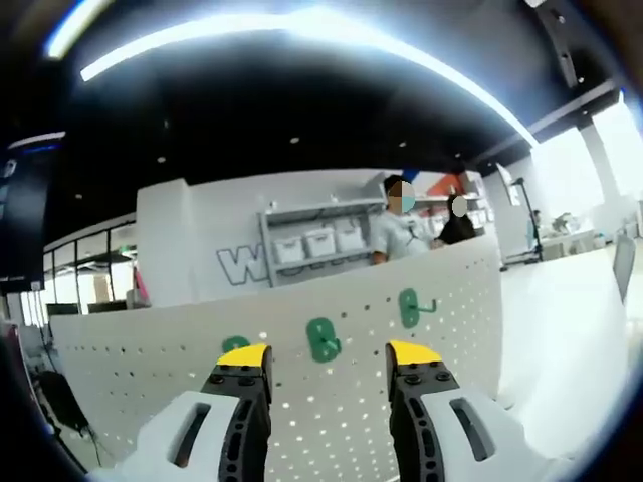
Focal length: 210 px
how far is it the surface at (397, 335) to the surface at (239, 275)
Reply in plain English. Measured point to point, the surface at (397, 335) and the surface at (239, 275) are 2.52m apart.
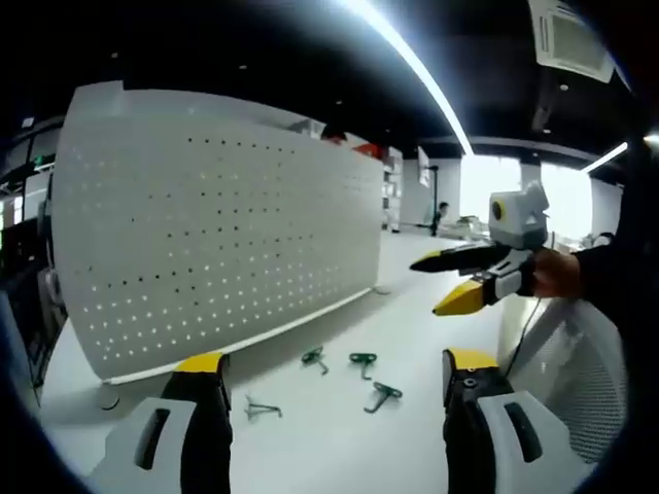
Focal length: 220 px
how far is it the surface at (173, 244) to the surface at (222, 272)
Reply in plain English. Measured point to point, the surface at (173, 244) and the surface at (222, 272) are 0.09m apart.
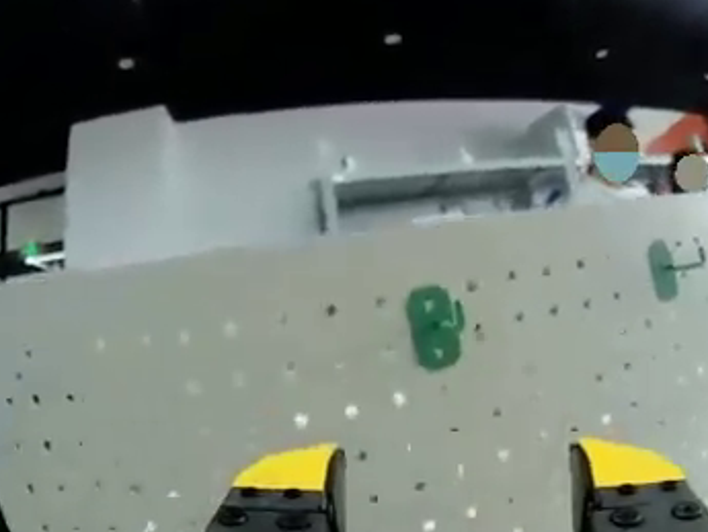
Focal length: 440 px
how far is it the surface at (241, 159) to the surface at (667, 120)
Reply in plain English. Measured point to point, the surface at (241, 159) and the surface at (667, 120) are 3.76m apart.
